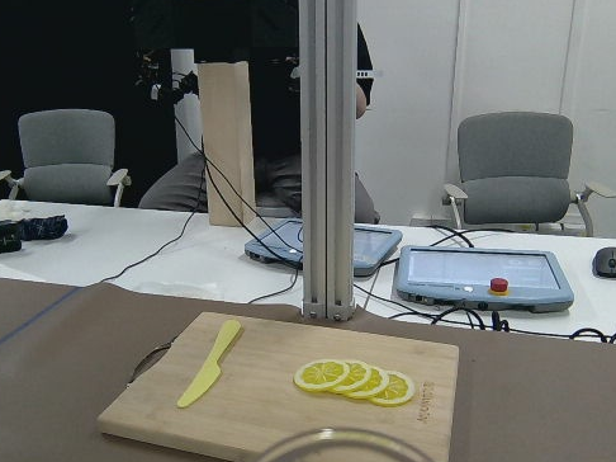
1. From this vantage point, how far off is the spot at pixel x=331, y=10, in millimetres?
648
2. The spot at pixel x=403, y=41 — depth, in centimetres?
247.2
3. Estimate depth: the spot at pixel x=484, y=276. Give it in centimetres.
109.3
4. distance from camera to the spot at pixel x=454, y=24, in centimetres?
240.5
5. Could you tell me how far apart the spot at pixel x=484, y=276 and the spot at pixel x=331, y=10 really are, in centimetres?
62.6
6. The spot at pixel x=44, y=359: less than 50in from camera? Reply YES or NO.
YES.
